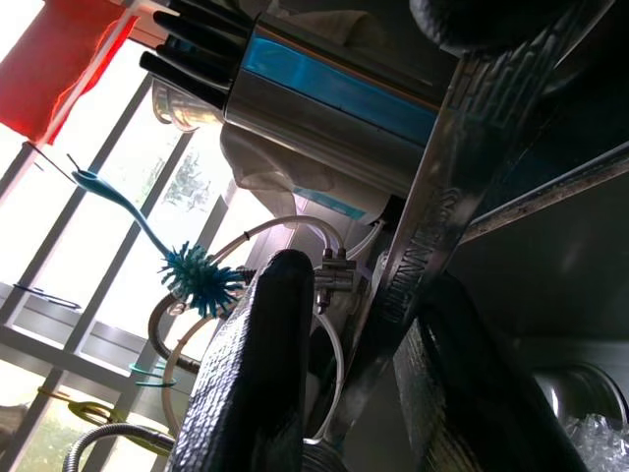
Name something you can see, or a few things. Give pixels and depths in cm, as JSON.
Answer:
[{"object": "metal utensil", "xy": [433, 226], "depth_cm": 6.1}]

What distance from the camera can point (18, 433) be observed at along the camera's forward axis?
539mm

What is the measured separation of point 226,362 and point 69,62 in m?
0.789

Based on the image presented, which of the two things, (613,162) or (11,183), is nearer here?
(613,162)

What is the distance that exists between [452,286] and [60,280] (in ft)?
2.255

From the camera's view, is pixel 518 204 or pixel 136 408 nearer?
pixel 518 204

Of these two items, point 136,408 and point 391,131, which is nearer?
point 391,131

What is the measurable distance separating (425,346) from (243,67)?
1.224ft

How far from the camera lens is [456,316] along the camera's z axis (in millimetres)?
67

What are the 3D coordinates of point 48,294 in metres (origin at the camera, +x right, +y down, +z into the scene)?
(-0.413, 0.087, 0.607)

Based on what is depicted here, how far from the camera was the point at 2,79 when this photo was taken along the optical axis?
64.0 centimetres

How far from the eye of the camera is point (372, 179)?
1.298 ft

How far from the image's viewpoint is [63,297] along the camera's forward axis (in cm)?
60.9

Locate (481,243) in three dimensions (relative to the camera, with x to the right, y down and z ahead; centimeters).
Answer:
(13.3, 0.4, 31.8)

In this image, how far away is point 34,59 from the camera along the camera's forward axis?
25.72 inches

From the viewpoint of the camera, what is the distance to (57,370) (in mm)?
559

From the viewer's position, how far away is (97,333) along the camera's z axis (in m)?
0.594

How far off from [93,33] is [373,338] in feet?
2.671
